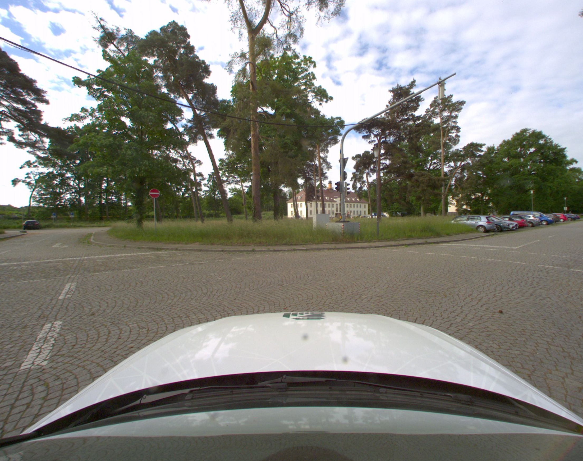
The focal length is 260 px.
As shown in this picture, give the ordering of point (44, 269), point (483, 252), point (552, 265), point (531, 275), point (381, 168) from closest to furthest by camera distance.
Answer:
point (531, 275) → point (552, 265) → point (44, 269) → point (483, 252) → point (381, 168)

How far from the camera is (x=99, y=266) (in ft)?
29.2

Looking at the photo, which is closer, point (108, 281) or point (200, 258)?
point (108, 281)

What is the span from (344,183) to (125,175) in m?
16.1

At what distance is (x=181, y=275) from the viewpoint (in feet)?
23.4

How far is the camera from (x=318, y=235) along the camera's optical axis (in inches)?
577

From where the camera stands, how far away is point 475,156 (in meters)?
60.1

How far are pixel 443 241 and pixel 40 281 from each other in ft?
55.8

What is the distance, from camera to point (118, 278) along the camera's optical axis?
22.7ft

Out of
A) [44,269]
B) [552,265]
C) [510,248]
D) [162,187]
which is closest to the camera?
[552,265]

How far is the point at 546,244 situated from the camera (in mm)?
12125

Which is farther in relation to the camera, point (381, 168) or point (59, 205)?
point (59, 205)

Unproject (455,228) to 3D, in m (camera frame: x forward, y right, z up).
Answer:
(18.40, 12.04, 0.15)

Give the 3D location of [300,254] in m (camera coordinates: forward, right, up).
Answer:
(10.51, 0.41, -0.96)

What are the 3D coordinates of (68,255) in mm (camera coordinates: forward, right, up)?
(11904, -9893, -1050)

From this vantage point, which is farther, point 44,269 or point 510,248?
point 510,248

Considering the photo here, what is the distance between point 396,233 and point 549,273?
31.2 ft

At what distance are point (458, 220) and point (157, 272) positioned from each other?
21142 millimetres

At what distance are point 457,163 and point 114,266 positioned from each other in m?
73.1

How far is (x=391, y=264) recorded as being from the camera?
7.84 meters

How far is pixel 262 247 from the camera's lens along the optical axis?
42.7ft

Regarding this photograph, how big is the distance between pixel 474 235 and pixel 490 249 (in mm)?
7558

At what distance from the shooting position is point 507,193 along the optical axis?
6823cm
